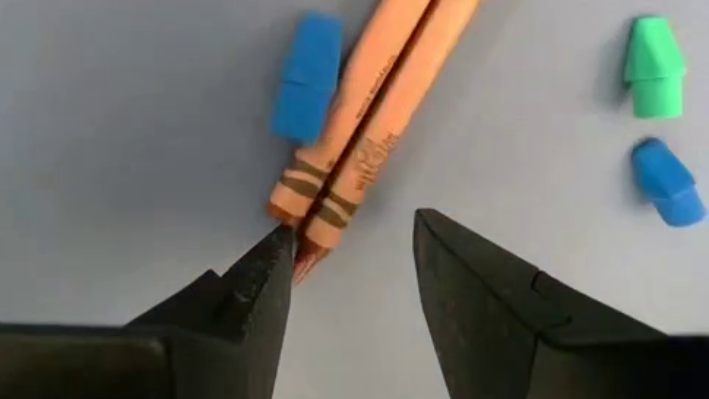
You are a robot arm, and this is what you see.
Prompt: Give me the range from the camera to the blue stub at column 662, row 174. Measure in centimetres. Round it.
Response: The blue stub at column 662, row 174 sits about 13 cm away.

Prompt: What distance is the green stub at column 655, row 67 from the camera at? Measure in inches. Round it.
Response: It's roughly 5 in from the lens.

